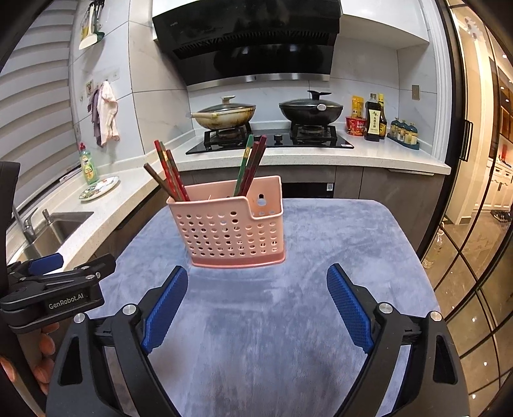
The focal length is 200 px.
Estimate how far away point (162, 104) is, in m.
0.838
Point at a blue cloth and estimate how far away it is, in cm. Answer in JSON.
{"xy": [255, 342], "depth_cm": 23.5}
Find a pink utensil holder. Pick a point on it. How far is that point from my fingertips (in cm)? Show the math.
Where the fingertips would meet: pixel (259, 270), depth ≈ 12.9 cm
Pink utensil holder: pixel (225, 230), depth ≈ 31.7 cm
Forward = object depth − fingertip depth = 31.7 − 12.9 = 18.8 cm
Right of the fingertips ≈ -5.3 cm
Down from the fingertips ≈ -1.2 cm
Total distance = √(forward² + right² + down²) = √(18.8² + (-5.3)² + (-1.2)²) = 19.6 cm
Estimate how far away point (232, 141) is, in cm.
91.8
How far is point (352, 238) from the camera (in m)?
0.386
